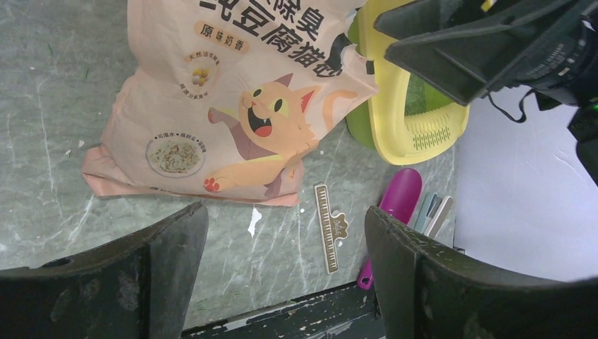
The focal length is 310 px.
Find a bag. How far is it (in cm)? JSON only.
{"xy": [252, 77], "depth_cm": 27.2}
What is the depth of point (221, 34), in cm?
23.1
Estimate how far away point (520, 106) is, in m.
0.727
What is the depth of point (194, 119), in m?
0.253
